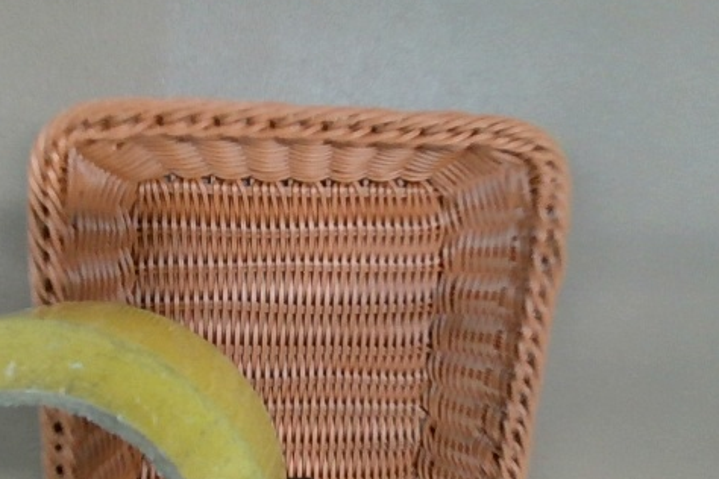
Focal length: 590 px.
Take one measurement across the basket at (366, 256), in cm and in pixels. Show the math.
Actual span ≈ 24.4 cm
Edge pixels: (33, 276), (543, 361)
Span in the image = √((543 - 33)² + (361 - 276)²) = 517 px
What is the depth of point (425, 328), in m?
0.34
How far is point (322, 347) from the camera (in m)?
0.34
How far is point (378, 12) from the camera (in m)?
0.30
